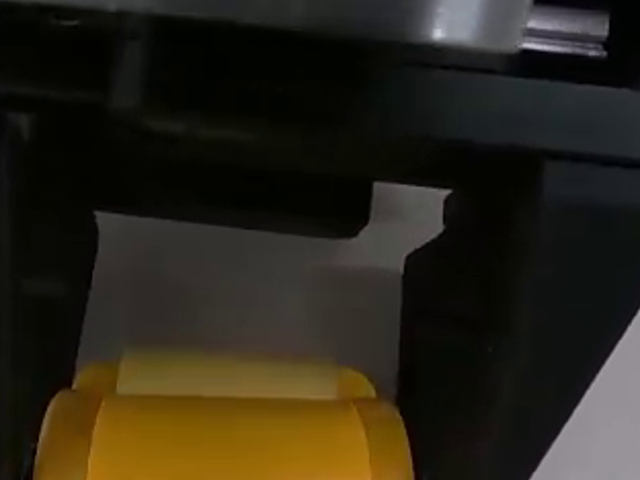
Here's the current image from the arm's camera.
What's the depth to the spot at (511,93), in mm? around 94 millimetres
Depth of the spot at (579,113) from the viewer, in mm? around 95 millimetres
how far away is the spot at (152,31) from the camera in this shot
Use mm. around 91 millimetres
